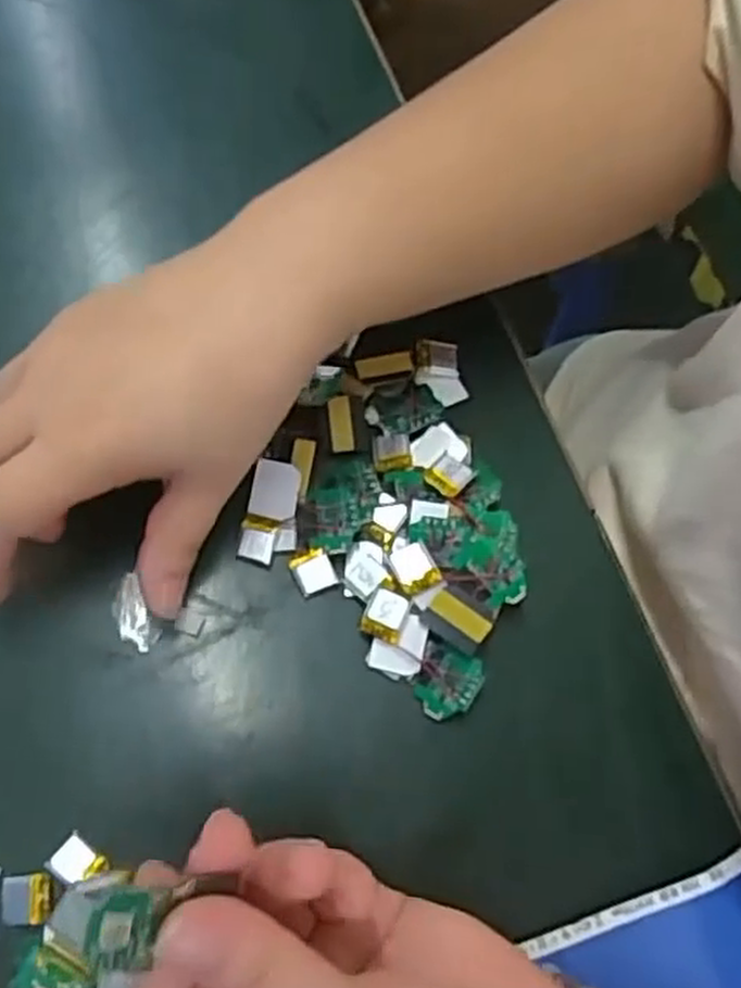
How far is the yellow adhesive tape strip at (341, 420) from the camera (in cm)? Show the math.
Edges: (338, 395), (344, 453)
Actual size ≈ 2.3 cm
Size in the image = √((344 - 338)² + (453 - 395)²) = 58 px
Focal length ≈ 870 px
Distance = focal length · actual size / size in the image = 870 · 2.3 / 58 = 34.5 cm
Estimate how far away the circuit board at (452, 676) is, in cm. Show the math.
Edges: (463, 651), (430, 719)
Actual size ≈ 2.6 cm
Size in the image = √((463 - 430)² + (719 - 651)²) = 76 px
Distance = focal length · actual size / size in the image = 870 · 2.6 / 76 = 29.8 cm
